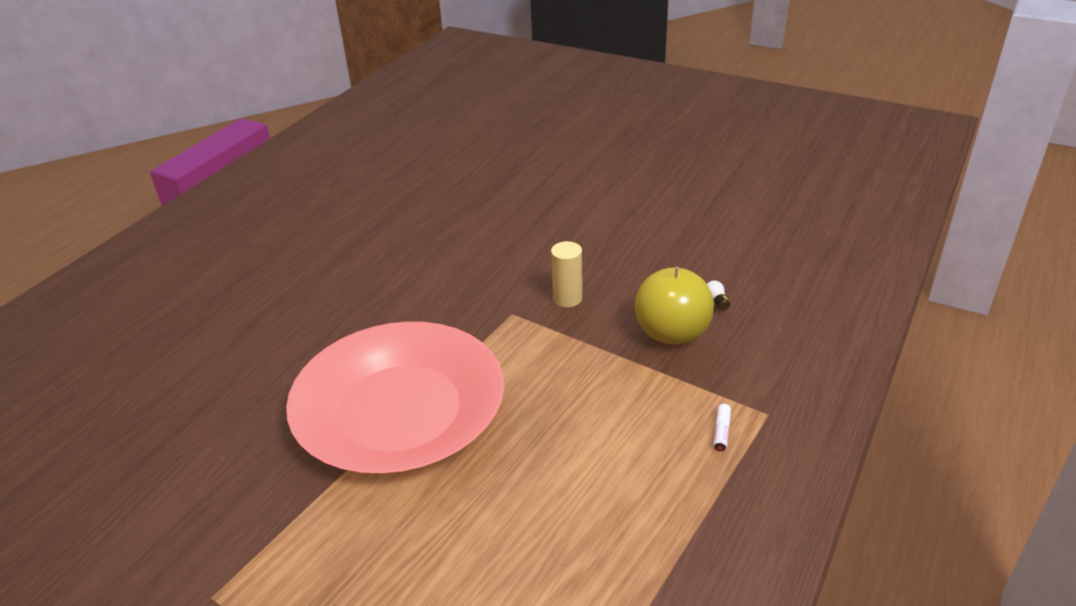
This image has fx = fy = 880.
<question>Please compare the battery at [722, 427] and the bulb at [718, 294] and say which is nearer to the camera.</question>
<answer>battery</answer>
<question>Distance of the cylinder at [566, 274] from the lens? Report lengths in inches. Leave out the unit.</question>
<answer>32.6</answer>
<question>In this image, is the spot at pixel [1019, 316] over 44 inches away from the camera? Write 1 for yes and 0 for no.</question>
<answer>1</answer>
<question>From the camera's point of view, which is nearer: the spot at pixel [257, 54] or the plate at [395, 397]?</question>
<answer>plate at [395, 397]</answer>
